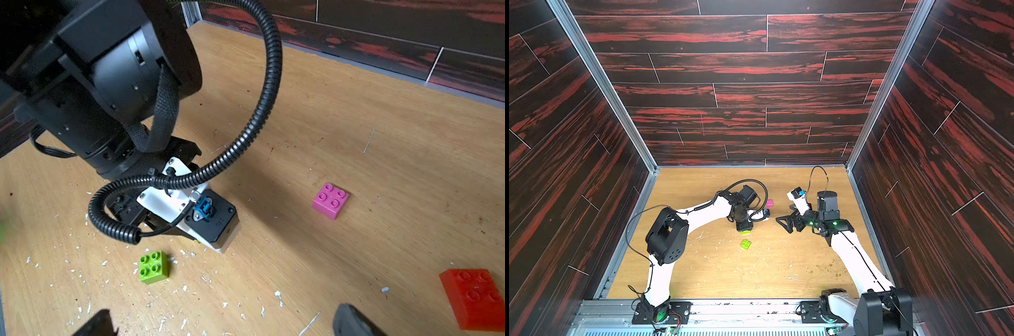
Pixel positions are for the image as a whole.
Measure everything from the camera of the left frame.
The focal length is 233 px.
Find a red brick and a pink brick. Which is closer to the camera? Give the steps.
Red brick: at (473, 299), depth ≈ 20.8 cm
Pink brick: at (329, 199), depth ≈ 29.4 cm
Depths: 20.8 < 29.4
Closer to the camera: red brick
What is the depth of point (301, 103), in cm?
42.6
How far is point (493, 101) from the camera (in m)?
0.34
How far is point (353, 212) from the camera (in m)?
0.30
